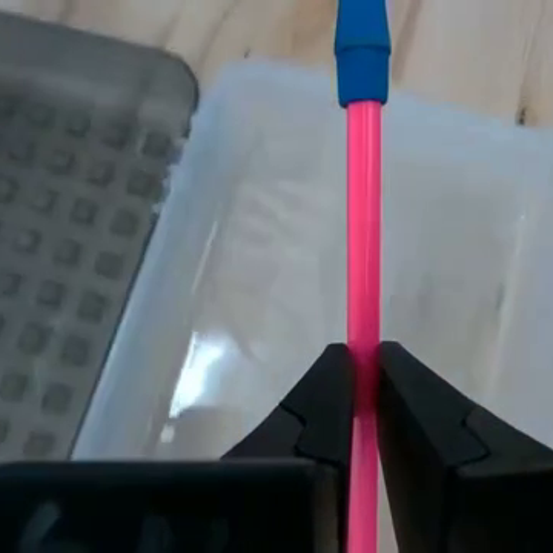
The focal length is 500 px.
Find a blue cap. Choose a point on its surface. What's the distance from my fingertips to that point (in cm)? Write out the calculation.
Where the fingertips would meet: pixel (367, 368), depth ≈ 11.0 cm
Blue cap: pixel (364, 25), depth ≈ 9.9 cm
Forward = object depth - fingertip depth = 9.9 - 11.0 = -1.1 cm
Right of the fingertips ≈ -0.1 cm
Down from the fingertips ≈ -7.0 cm
Straight-line distance = √(forward² + right² + down²) = √((-1.1)² + (-0.1)² + (-7.0)²) = 7.1 cm
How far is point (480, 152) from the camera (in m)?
0.170
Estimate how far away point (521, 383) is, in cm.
17.7
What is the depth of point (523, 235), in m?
0.186
